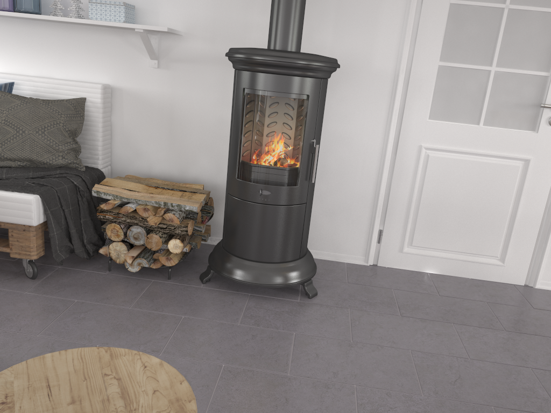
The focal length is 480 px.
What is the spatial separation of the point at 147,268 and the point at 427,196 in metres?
1.63

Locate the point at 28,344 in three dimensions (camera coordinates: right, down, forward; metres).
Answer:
(-0.95, 0.53, 1.84)

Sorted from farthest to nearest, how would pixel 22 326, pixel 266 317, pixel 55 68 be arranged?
1. pixel 55 68
2. pixel 266 317
3. pixel 22 326

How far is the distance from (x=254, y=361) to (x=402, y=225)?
139 cm

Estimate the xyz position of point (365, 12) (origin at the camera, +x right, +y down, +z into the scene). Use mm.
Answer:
(484, -1043, 2565)

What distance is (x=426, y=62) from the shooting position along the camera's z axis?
2.60 metres

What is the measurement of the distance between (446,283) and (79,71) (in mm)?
2494

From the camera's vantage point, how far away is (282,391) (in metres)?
1.72

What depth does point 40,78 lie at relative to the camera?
108 inches

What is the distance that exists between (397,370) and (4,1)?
11.9 metres

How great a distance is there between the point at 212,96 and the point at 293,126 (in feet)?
2.56

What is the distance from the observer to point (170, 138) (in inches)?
113

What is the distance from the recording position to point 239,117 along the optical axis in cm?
226

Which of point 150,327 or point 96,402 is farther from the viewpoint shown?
point 150,327

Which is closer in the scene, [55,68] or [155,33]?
[155,33]

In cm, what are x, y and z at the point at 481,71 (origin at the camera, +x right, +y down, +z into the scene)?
(112, -73, 260)

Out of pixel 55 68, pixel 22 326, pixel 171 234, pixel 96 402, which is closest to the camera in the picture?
pixel 96 402

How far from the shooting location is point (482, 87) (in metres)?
2.62

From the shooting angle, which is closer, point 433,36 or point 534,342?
point 534,342

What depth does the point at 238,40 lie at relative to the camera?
8.78 ft

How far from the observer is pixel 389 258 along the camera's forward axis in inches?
115

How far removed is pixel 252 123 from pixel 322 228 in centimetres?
96

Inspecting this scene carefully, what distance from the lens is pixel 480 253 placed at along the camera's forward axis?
9.35 ft
